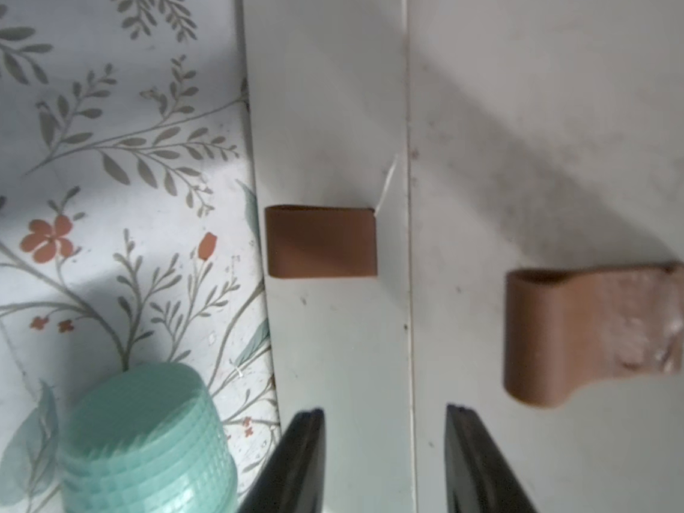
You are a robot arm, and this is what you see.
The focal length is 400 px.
For a straight-on approach to the green microphone at x=146, y=459, shift the end effector 6.1 cm to the left and 1.5 cm down.
The camera sees the green microphone at x=146, y=459 at a depth of 10.4 cm.
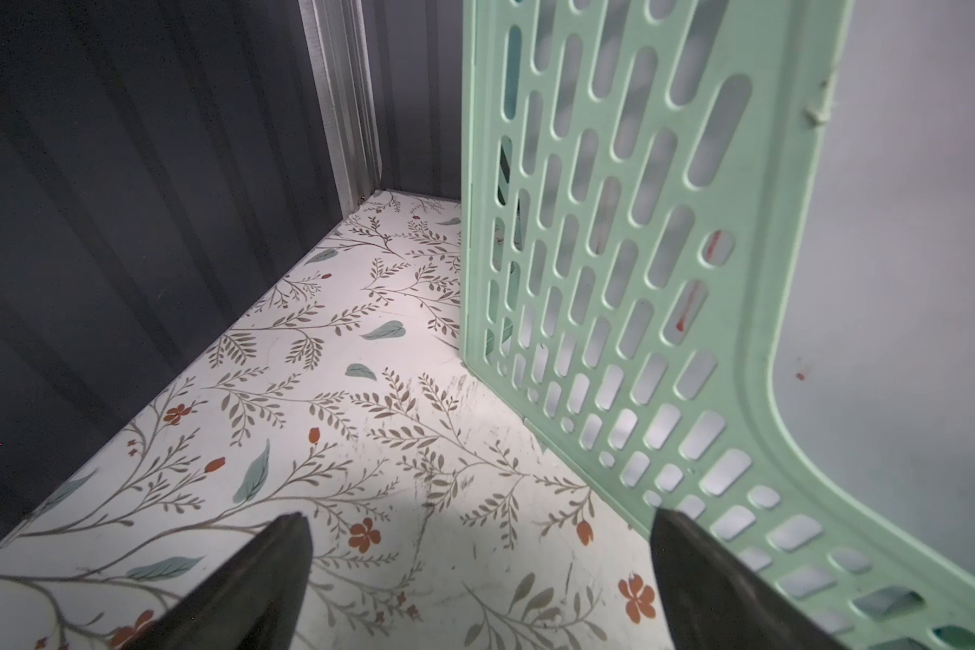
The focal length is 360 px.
For a straight-on approach to the mint-green file rack at x=632, y=282, shift the end effector 5.5 cm to the right and 4.3 cm up.
The camera sees the mint-green file rack at x=632, y=282 at a depth of 12.7 cm.
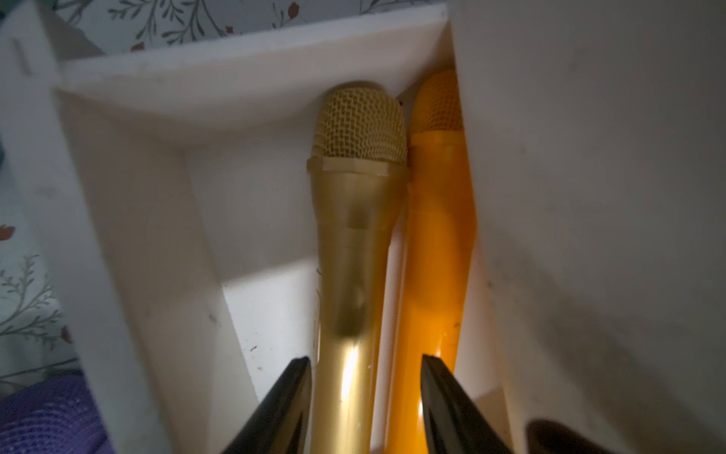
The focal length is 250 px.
For a straight-on approach to the gold microphone at x=355, y=236, shift the end effector 0.3 cm to the left and 3.5 cm up.
The camera sees the gold microphone at x=355, y=236 at a depth of 11.0 cm.
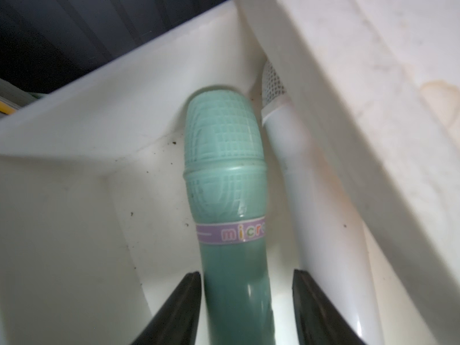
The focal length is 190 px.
For a straight-on approach to the mint-green toy microphone at x=226, y=167, shift the end effector 0.8 cm to the left and 5.1 cm up.
The camera sees the mint-green toy microphone at x=226, y=167 at a depth of 8.7 cm.
